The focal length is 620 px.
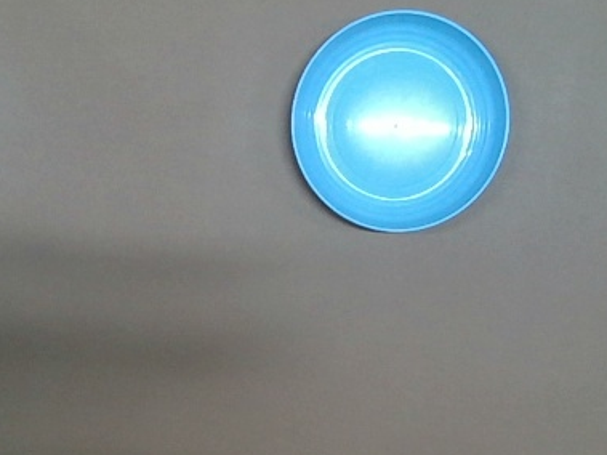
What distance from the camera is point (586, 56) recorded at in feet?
1.939

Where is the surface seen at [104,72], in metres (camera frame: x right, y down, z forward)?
(-0.188, -0.146, 0.588)

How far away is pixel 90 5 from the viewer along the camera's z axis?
58.4 centimetres

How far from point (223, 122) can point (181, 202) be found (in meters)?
0.086

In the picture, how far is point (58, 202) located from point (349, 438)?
0.373 meters

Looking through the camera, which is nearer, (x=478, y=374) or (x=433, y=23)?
(x=433, y=23)

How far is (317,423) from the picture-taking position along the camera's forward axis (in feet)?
2.017

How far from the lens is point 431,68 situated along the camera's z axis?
58.5cm

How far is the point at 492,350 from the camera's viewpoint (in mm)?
611

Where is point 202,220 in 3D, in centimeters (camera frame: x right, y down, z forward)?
(-9.8, -0.7, 59.9)

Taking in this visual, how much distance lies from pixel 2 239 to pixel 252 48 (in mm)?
307

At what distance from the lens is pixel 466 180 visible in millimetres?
584

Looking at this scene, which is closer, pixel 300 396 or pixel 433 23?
pixel 433 23

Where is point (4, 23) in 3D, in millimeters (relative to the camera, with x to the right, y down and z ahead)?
(-284, -193, 583)

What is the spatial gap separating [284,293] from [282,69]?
213mm

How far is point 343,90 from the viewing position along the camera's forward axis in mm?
587

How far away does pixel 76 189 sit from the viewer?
596 mm

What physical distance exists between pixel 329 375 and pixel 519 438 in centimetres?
20.2

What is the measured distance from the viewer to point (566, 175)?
1.965ft

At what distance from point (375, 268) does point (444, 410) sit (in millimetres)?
161
